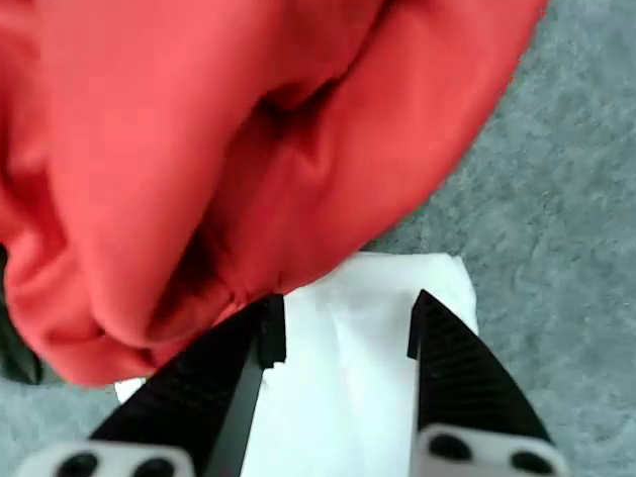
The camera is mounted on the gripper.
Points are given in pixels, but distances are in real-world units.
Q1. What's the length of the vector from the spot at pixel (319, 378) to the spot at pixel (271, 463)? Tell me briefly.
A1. ~4.7 cm

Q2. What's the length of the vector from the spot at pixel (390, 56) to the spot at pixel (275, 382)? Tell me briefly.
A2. ~12.6 cm

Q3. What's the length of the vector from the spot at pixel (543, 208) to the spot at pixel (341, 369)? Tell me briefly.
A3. ~9.7 cm

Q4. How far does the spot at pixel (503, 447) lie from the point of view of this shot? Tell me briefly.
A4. It's roughly 7.8 cm from the lens.

